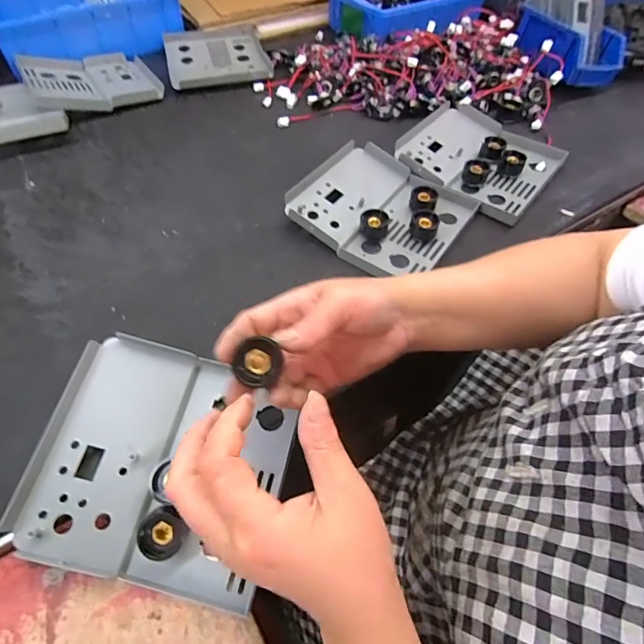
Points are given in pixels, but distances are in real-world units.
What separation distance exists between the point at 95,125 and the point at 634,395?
0.67 meters

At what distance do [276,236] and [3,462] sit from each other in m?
0.30

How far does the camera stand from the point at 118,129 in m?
0.58

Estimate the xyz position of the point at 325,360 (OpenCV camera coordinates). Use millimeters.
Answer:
(3, 26, 304)

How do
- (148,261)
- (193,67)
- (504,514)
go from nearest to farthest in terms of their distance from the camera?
(504,514) → (148,261) → (193,67)

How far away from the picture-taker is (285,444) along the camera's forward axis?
1.121ft

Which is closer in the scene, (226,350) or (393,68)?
(226,350)

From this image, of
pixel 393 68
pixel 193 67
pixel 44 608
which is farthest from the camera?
pixel 193 67

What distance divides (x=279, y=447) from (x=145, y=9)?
0.74 m

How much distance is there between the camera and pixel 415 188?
499mm

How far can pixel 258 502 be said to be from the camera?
19.5cm

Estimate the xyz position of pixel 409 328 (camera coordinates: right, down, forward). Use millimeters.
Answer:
(62, 4, 309)

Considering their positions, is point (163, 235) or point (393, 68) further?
point (393, 68)

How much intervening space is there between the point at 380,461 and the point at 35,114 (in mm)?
634

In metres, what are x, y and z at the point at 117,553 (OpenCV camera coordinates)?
(-0.140, 0.157, 0.304)

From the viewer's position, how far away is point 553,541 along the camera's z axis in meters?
0.22

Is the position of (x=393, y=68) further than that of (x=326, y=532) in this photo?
Yes

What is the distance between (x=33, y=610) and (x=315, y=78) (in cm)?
67.8

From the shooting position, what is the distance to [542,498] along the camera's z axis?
244mm

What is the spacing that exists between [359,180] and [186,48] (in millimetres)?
456

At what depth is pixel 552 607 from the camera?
0.20 metres

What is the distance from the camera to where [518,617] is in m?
0.21

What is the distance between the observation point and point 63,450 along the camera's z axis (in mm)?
318
